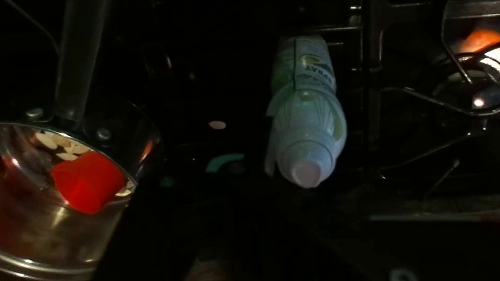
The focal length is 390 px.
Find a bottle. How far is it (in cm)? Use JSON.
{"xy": [309, 130], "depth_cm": 20.9}
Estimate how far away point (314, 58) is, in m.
0.30
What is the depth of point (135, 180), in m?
0.32
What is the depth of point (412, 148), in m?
0.44
